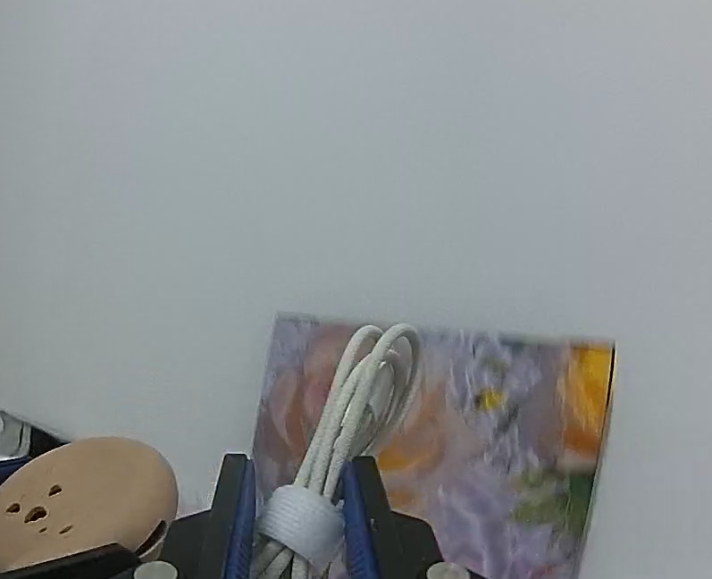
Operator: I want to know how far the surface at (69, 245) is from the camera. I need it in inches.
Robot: 26.1 in, roughly.
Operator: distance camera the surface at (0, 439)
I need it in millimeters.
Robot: It's about 637 mm away.
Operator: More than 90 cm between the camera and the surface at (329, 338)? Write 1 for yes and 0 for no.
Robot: 0
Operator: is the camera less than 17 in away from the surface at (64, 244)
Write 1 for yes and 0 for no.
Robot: 0
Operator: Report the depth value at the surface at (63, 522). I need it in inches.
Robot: The camera is 5.8 in from the surface at (63, 522).
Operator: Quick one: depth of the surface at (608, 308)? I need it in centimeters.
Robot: 41.3 cm or so.
